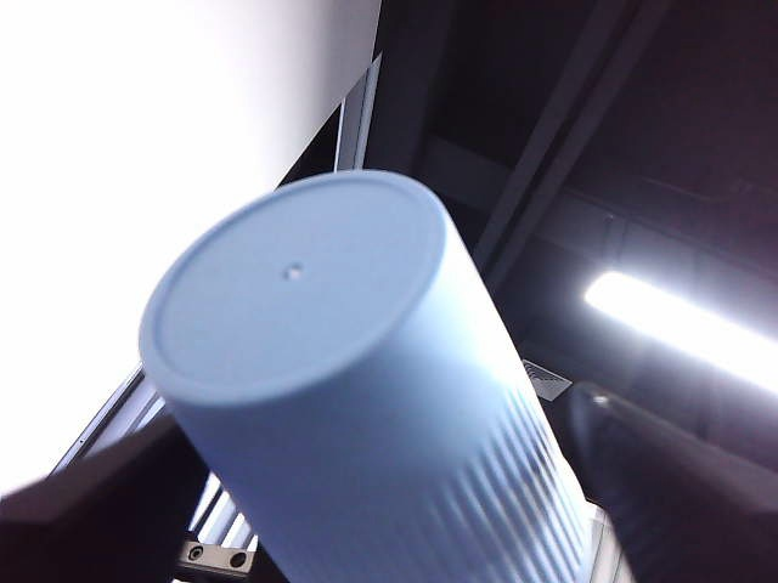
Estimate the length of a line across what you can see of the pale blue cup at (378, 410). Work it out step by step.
Actual size ~ 5.6 cm
Edges: (225, 486), (511, 346)
Apparent size = sqrt((511 - 225)**2 + (486 - 346)**2) = 318 px
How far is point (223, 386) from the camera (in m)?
0.081
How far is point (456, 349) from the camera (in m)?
0.088
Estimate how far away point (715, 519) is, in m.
0.077
